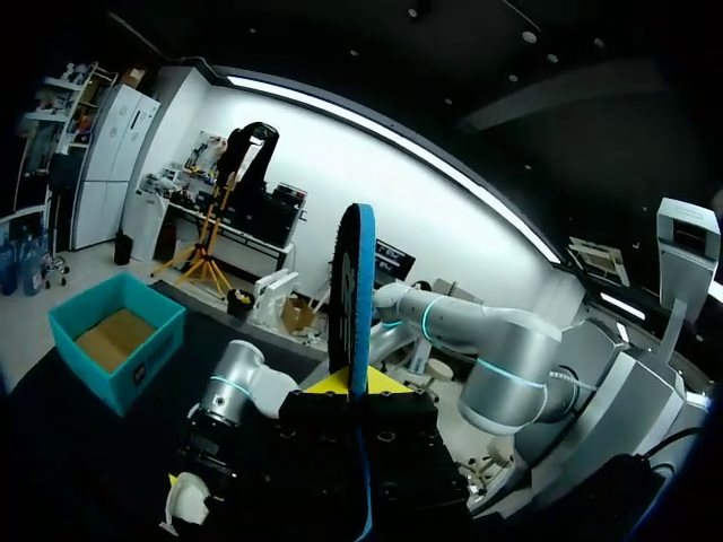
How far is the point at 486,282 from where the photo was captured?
140.63 inches

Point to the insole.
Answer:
[360,282]

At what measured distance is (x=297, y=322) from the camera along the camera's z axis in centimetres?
244.2

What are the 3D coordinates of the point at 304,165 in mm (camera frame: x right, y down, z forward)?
(-696, -1403, 2723)

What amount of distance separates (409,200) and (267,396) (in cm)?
306.3

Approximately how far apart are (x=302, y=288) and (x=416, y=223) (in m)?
1.77

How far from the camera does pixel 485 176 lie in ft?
8.95

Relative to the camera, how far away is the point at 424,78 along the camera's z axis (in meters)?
2.05

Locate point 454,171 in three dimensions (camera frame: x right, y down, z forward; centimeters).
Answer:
(123.0, -137.1, 270.8)

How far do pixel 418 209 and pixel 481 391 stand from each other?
309.9 cm

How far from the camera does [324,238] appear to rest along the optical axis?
2990 millimetres

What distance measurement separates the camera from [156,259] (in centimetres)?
222.1

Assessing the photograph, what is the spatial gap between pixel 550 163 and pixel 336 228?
309.2 centimetres

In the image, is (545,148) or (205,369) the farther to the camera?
(545,148)

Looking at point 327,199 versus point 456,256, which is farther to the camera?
point 456,256

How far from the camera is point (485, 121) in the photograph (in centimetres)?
191.1

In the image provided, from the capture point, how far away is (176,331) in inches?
21.02
